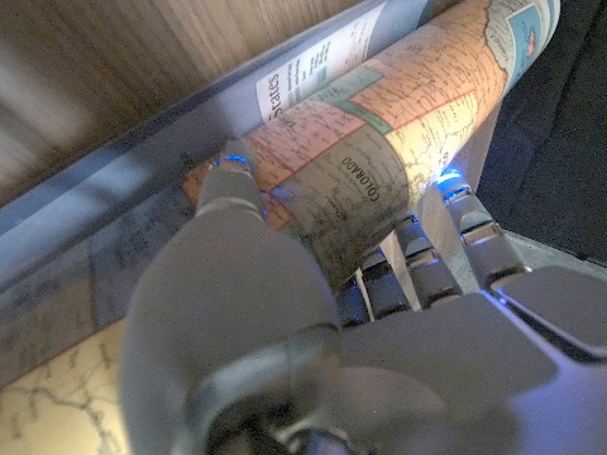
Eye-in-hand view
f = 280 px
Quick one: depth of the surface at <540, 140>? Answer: About 25 inches.
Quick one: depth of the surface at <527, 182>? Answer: About 28 inches.
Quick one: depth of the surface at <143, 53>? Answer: About 5 inches.
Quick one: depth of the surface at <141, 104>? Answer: About 6 inches.
